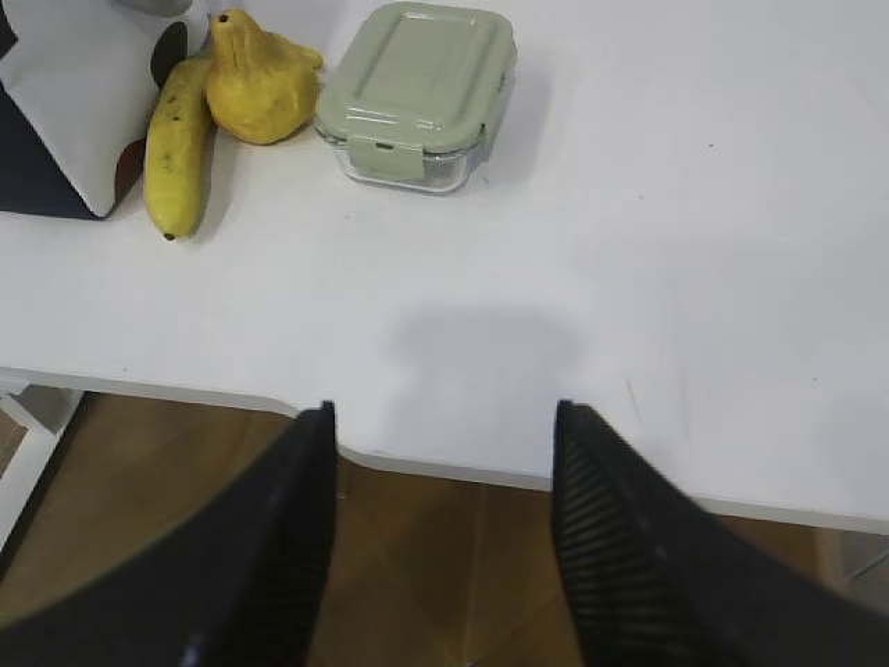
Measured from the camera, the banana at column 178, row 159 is 17 inches away.
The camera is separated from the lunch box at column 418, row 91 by 16 inches.
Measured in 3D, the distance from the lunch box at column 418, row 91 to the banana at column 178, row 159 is 6 inches.
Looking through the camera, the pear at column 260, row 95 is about 17 inches away.
